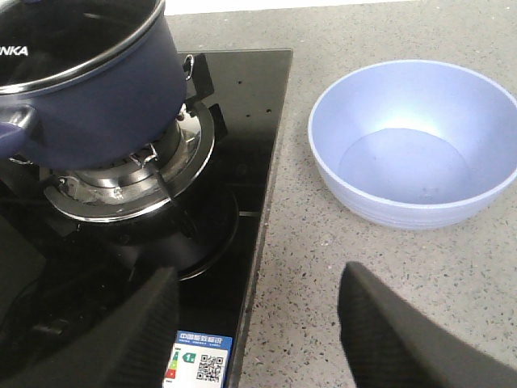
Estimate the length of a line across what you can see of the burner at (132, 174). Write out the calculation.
Physical size ≈ 15.9 cm
Edges: (57, 207), (214, 139)
Size in pixels = √((214 − 57)² + (207 − 139)²) = 171 px
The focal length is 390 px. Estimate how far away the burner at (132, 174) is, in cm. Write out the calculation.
Distance from the camera = focal length × physical size / size in pixels = 390 × 15.9 / 171 = 36.3 cm
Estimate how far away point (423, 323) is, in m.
0.081
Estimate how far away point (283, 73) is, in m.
0.456
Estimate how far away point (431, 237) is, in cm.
30.8
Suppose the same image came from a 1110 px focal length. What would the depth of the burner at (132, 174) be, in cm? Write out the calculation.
Distance from the camera = focal length × physical size / size in pixels = 1110 × 15.9 / 171 = 103.2 cm
